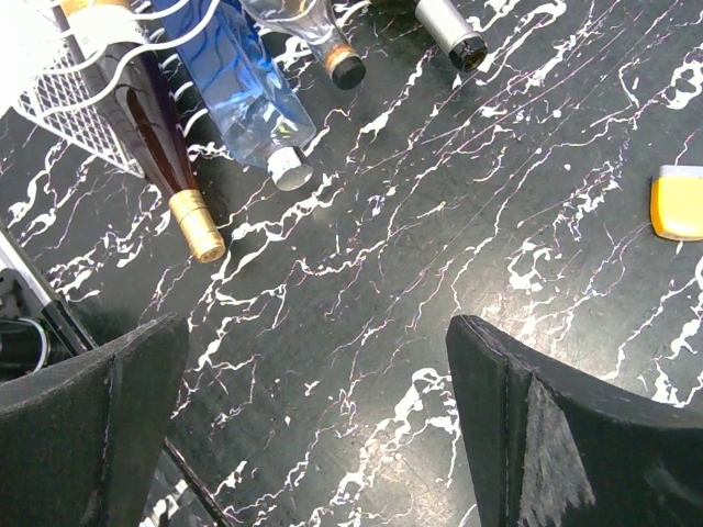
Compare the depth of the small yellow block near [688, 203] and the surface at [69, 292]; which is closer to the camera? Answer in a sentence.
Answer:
Between the small yellow block near [688, 203] and the surface at [69, 292], the one more in the foreground is the small yellow block near [688, 203].
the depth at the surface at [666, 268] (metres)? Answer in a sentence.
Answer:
The surface at [666, 268] is at a depth of 0.362 m.
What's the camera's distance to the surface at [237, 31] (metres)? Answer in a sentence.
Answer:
The z-distance from the camera to the surface at [237, 31] is 0.436 m.
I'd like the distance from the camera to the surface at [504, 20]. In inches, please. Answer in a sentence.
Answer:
The z-distance from the camera to the surface at [504, 20] is 17.1 in.
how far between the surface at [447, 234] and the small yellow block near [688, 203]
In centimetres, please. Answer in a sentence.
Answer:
The distance separating the surface at [447, 234] and the small yellow block near [688, 203] is roughly 17.5 cm.
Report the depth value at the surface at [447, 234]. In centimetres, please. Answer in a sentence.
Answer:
Measured from the camera, the surface at [447, 234] is 40.8 cm away.
